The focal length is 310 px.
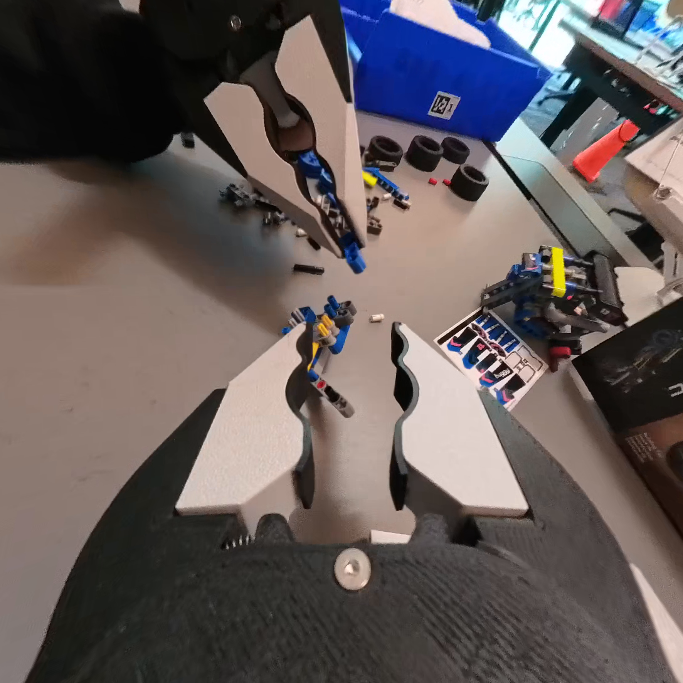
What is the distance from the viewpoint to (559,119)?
1.95 m

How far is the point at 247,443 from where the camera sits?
75 millimetres

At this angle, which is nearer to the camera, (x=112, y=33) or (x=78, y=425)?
(x=78, y=425)

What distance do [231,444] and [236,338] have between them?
14.0cm

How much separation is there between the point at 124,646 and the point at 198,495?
25 mm

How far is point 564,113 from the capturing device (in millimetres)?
1916

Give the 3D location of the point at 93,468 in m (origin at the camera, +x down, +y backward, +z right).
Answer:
(0.061, -0.149, -0.117)

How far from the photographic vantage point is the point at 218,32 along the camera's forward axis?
0.15 meters

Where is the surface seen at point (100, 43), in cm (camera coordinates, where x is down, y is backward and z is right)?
(-19.1, -21.5, -15.5)

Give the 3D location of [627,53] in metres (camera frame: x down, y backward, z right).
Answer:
(-1.404, -1.530, 1.408)

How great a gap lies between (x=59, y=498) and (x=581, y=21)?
17.913ft

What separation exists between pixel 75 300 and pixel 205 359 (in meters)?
0.08

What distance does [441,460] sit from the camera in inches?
2.74

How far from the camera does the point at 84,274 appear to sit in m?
0.20

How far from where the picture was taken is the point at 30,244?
0.671ft

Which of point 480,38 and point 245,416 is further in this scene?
point 480,38

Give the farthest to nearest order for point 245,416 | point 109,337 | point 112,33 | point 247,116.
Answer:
1. point 112,33
2. point 109,337
3. point 247,116
4. point 245,416

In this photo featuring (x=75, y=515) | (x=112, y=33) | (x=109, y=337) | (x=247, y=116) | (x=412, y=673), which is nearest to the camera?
(x=412, y=673)

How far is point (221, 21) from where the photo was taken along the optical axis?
0.15 meters

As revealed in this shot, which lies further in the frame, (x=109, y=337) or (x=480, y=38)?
(x=480, y=38)

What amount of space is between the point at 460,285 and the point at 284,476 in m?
0.28

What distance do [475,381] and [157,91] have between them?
31.8 cm

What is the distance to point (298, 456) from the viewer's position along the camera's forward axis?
0.235ft
